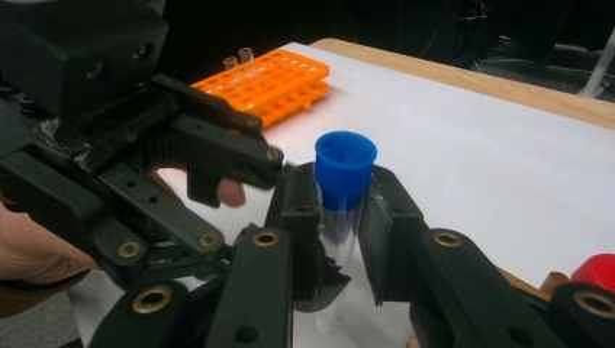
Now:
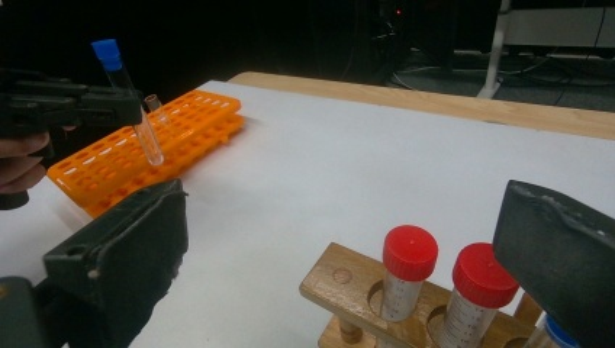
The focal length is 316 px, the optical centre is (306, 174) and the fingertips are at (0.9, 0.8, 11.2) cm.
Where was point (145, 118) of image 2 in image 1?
[236, 69]
